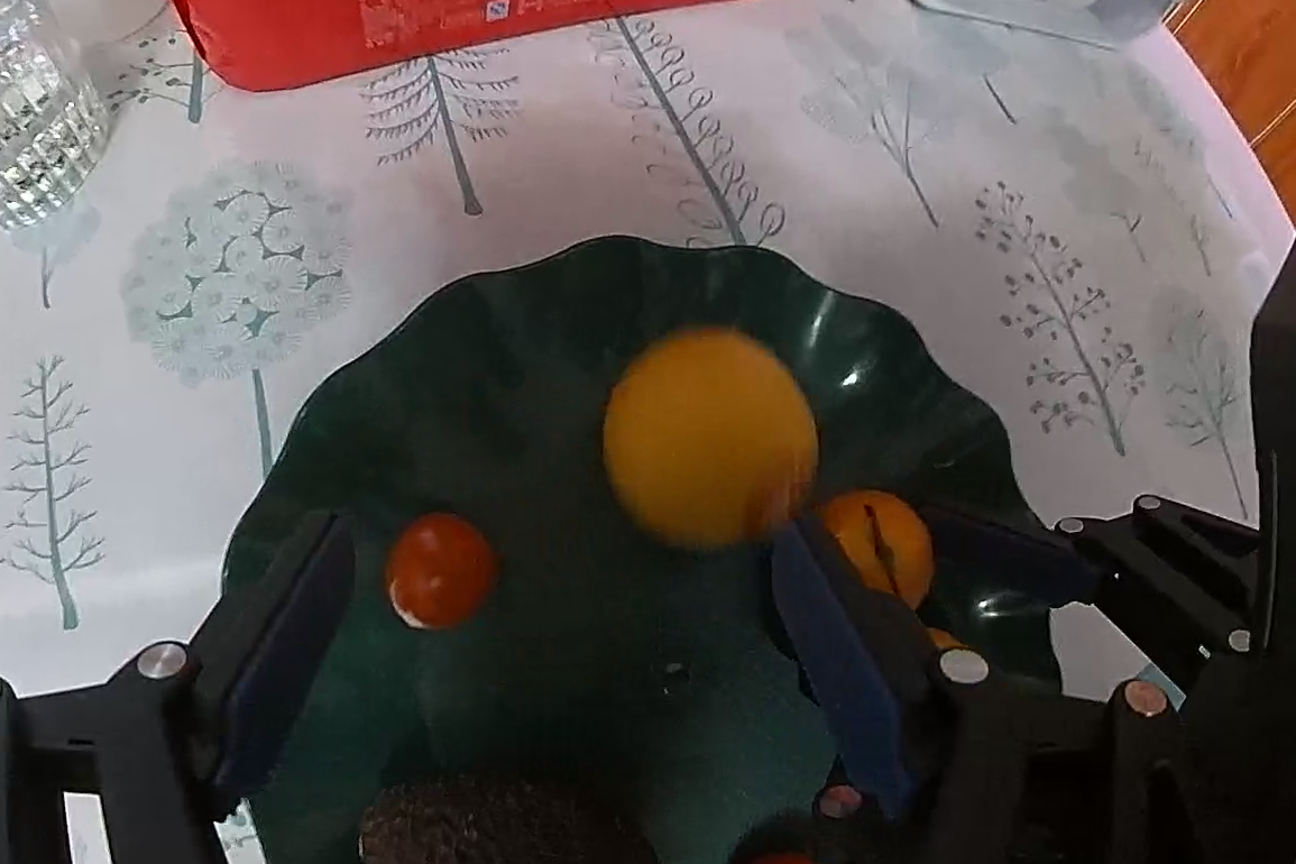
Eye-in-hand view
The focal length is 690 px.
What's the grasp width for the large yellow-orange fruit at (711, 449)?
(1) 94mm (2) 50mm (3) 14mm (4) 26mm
(2) 50mm
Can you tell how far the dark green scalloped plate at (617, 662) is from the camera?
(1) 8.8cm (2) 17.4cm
(2) 17.4cm
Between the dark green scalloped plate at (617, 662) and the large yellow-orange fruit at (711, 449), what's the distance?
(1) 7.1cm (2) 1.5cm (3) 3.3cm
(1) 7.1cm
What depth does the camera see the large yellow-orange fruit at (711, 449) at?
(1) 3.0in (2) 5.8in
(2) 5.8in
